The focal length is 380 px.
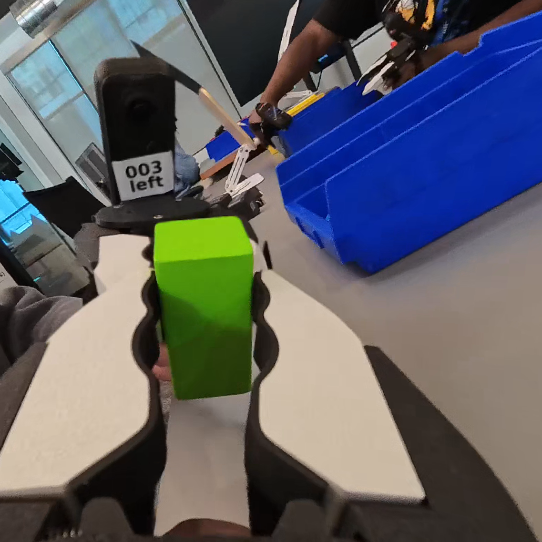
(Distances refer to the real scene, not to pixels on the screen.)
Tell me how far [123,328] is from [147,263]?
8.3 cm

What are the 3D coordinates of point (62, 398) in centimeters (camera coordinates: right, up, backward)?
(-4.3, -2.6, -7.0)

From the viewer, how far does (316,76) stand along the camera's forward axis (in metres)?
3.883

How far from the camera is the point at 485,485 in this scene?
0.221 ft

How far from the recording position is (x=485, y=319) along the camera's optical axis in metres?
0.266

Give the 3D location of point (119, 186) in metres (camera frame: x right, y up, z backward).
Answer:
(-0.102, 0.056, -0.247)

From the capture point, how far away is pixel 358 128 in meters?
0.524

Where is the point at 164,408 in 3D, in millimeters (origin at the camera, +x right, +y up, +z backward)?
(-105, -133, -348)

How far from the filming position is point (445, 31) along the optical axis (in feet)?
3.812

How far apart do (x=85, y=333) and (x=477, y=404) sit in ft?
0.666

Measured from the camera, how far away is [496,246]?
328mm

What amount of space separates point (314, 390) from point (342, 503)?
0.024m

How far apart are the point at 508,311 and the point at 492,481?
0.221 m

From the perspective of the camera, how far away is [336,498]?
6.2cm

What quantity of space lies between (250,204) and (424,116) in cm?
42.4

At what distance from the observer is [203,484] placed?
0.792ft

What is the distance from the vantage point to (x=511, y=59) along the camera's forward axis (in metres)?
0.506
